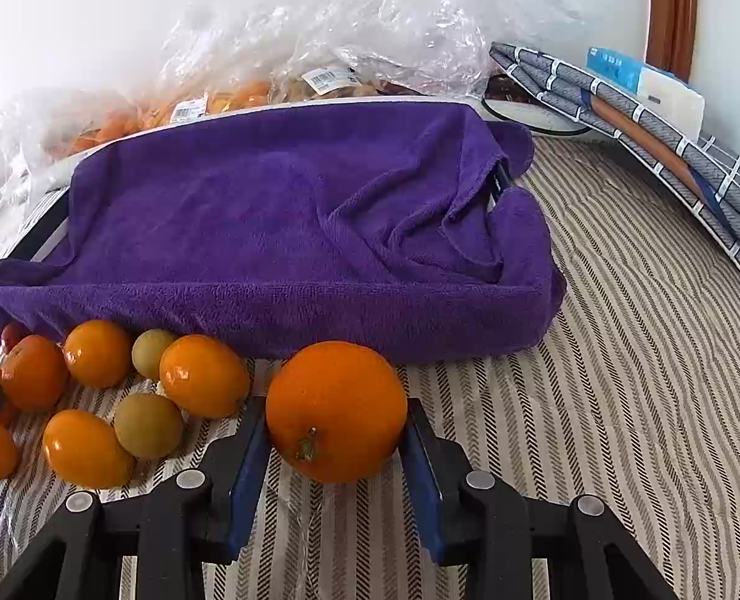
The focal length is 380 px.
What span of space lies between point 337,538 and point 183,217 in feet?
0.719

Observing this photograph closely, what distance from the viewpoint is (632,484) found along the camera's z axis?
0.357 feet

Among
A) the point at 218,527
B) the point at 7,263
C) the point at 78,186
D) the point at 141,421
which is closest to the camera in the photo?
the point at 218,527

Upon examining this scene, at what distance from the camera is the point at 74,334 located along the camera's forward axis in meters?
0.137

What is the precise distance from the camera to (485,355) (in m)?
0.146

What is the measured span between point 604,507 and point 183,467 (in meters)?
0.139

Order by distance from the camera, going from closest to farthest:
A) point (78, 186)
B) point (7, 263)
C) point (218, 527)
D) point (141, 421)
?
point (218, 527) < point (141, 421) < point (7, 263) < point (78, 186)

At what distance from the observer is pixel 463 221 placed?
7.65 inches

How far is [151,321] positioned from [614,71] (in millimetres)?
461

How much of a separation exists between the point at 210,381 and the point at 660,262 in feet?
0.844

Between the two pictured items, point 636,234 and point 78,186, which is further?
point 78,186

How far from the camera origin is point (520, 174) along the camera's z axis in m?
0.251

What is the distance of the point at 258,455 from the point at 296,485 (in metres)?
0.043

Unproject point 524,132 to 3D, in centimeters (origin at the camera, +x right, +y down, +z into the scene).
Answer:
(11.7, -12.4, 24.8)

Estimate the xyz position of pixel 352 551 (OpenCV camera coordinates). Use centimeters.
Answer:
(-0.4, 8.2, 10.4)

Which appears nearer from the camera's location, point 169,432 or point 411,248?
point 169,432

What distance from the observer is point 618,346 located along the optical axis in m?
0.153

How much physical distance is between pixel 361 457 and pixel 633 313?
16.0 centimetres

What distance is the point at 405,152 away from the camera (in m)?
0.253

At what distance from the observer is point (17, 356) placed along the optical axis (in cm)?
12.7

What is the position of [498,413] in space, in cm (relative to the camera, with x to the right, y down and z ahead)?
(5.0, 4.3, 13.6)

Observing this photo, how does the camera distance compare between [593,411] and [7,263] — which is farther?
[7,263]

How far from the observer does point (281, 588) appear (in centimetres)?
9.5
